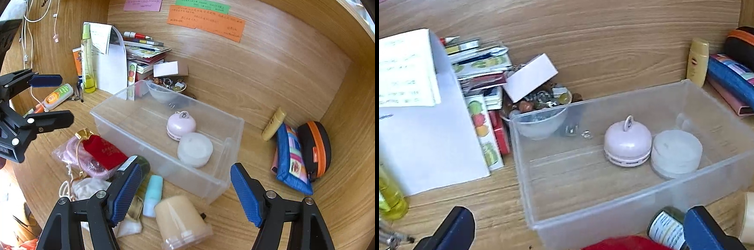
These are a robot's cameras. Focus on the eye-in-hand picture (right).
Check whether the pink round case at (627,144) measures more than 100 millimeters from side to side.

No.

Where along the depth axis is the white round case at (676,153), counting from the camera?

Roughly 304 millimeters.

Next, the distance between the white round case at (676,153) and the pink round case at (627,144).

Roughly 61 millimeters.

How far into the scene is the pink round case at (627,144), counting from the camera?

Roughly 316 millimeters.

